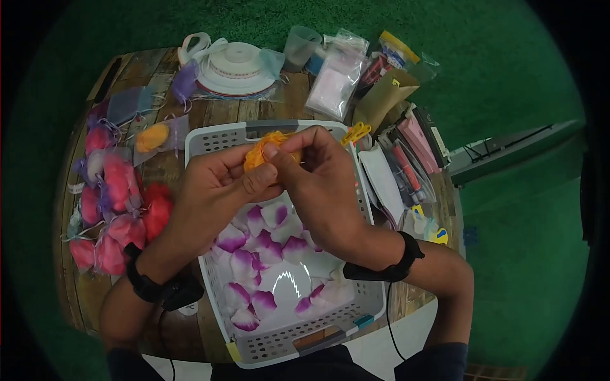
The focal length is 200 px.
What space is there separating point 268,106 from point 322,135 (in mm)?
240

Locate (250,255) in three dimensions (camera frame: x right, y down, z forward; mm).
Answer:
(-70, 87, 270)

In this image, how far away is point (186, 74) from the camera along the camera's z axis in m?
0.276

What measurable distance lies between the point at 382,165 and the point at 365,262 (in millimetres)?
253

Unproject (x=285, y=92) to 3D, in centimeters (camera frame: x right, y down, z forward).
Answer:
(-2.9, -23.3, 39.7)

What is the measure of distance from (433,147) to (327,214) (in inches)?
13.81

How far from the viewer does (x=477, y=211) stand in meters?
1.508

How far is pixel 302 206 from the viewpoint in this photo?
175mm

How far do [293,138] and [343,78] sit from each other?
308 millimetres

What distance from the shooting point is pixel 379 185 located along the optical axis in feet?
1.202

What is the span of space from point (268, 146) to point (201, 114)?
0.230 meters

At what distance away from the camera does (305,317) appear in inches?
11.60

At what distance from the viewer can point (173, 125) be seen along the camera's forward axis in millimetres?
276

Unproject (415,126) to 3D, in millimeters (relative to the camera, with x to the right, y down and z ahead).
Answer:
(255, -150, 352)

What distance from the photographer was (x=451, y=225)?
0.529 meters

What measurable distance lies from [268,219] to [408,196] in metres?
0.328

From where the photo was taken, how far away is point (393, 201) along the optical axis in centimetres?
38.0

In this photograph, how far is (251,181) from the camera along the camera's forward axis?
0.539 feet
